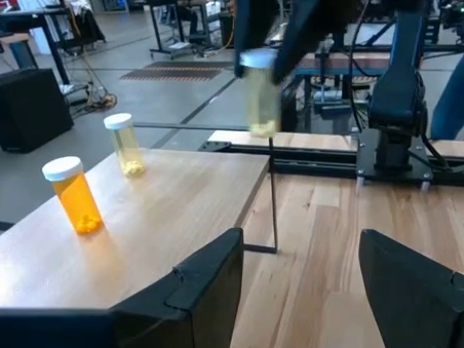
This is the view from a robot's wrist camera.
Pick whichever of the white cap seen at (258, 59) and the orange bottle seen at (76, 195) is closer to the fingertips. white cap
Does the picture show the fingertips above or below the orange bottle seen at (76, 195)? below
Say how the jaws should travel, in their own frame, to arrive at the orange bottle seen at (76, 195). 16.9 cm to the left / 3.9 cm down / 14.5 cm forward
